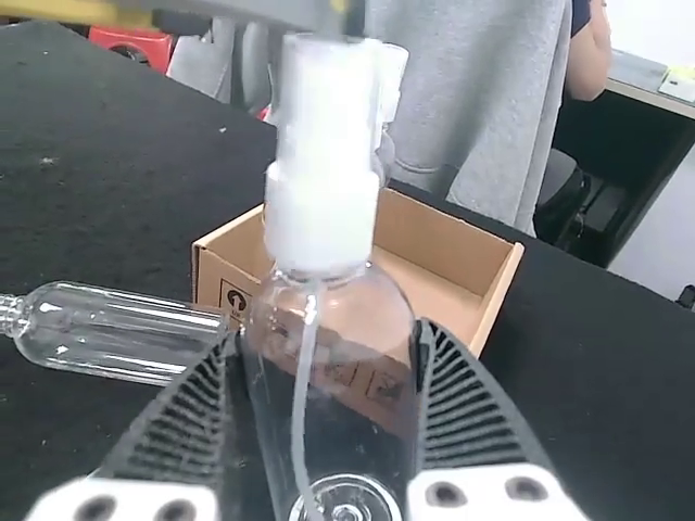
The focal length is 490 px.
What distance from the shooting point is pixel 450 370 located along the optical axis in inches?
4.13

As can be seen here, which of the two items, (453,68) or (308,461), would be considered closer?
(308,461)

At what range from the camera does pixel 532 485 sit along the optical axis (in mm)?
77

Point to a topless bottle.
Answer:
[108, 328]

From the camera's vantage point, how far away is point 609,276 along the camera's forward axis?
0.419 meters

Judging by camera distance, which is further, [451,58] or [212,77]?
[212,77]

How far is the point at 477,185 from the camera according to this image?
0.679 m

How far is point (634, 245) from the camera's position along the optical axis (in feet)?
5.597

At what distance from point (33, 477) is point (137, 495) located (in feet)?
0.536

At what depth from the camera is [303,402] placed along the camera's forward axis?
10.6 cm

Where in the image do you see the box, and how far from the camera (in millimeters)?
(477, 271), 373 millimeters

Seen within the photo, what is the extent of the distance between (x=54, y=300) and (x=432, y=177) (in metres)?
0.583

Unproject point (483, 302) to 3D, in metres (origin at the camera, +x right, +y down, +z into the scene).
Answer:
(0.100, 0.034, 0.348)

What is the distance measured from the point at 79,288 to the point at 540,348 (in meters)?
0.275

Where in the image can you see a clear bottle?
(327,373)

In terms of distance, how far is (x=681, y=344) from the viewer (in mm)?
365

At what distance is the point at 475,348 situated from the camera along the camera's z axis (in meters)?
0.243

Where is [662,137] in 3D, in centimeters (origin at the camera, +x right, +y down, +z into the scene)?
(110.7, -40.4, 170.6)

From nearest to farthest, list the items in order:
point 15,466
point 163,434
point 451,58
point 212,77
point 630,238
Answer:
point 163,434, point 15,466, point 451,58, point 212,77, point 630,238

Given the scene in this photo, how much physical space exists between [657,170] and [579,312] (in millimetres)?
1721
